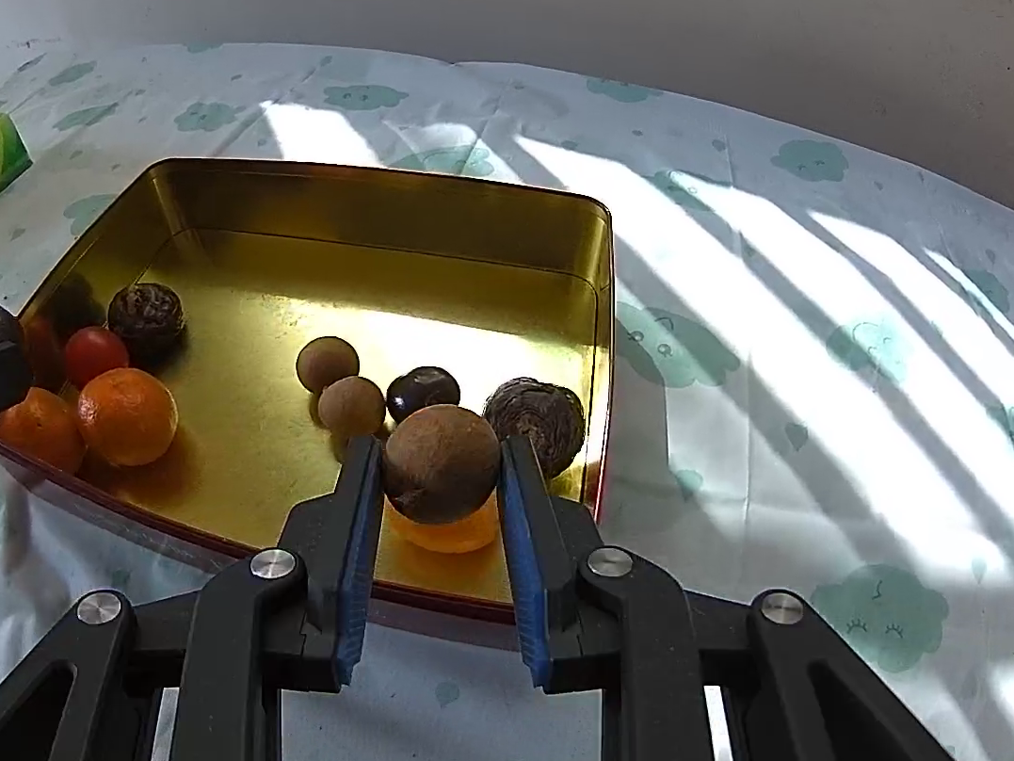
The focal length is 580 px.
Given the orange at x=125, y=412 and the round brown fruit at x=444, y=449, the object that is smaller in reality is the round brown fruit.
toward the round brown fruit at x=444, y=449, the camera-relative depth direction for the orange at x=125, y=412: closer
Which way the small brown longan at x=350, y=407 moves to reach the orange at x=125, y=412, left or right in the image: left.
